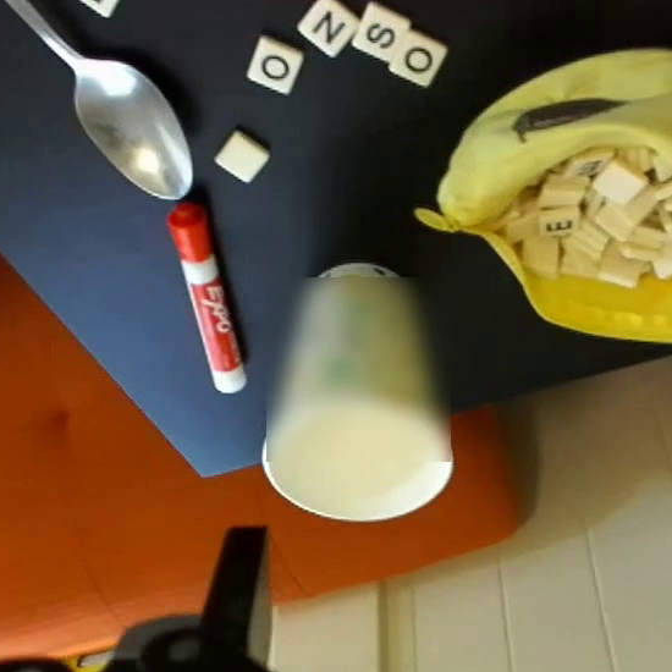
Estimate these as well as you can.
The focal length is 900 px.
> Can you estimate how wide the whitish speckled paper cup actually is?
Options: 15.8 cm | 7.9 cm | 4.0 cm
7.9 cm
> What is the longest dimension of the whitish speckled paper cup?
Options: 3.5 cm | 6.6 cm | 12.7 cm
12.7 cm
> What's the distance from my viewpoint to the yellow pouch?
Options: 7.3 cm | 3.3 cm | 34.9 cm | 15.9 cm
34.9 cm
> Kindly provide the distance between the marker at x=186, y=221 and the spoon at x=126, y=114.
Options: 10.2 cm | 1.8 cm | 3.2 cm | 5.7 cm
5.7 cm
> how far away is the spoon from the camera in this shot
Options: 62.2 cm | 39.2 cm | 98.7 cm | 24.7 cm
39.2 cm
